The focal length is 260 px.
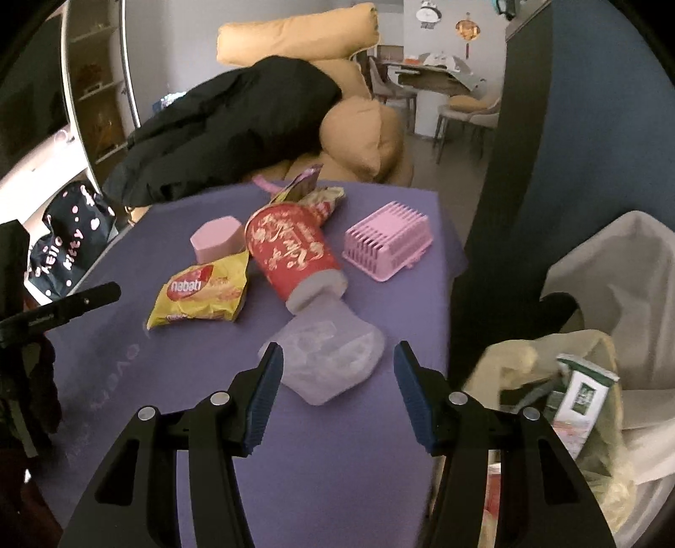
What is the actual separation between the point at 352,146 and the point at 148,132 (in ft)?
1.767

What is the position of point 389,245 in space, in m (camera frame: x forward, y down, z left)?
(0.218, -0.033, -0.044)

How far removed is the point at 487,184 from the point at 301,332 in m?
0.669

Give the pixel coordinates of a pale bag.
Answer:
(611, 269)

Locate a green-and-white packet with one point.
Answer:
[581,387]

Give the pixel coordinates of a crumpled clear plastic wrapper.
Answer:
[333, 358]

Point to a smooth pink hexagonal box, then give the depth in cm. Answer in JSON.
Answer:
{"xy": [215, 240], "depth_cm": 25.1}

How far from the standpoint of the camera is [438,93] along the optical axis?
1.843 metres

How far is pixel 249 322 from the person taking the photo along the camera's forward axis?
0.214 metres

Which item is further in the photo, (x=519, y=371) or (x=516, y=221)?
(x=516, y=221)

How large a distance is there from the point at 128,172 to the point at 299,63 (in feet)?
1.780

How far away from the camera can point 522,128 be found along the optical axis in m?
0.278

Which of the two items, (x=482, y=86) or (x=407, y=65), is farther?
(x=407, y=65)

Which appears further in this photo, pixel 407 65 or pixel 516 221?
pixel 407 65

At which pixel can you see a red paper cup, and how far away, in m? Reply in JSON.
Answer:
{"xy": [291, 252], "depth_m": 0.186}

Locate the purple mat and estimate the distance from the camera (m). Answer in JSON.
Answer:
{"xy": [126, 371], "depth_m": 0.176}

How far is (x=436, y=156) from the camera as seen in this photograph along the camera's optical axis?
193.9 cm

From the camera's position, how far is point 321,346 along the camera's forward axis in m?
0.190

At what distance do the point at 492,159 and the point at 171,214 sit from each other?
0.747 metres

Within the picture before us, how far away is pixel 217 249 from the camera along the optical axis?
247 mm

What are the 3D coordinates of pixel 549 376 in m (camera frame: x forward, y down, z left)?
(0.165, 0.084, -0.189)

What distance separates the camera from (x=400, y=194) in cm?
34.9

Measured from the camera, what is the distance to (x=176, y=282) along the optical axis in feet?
0.770
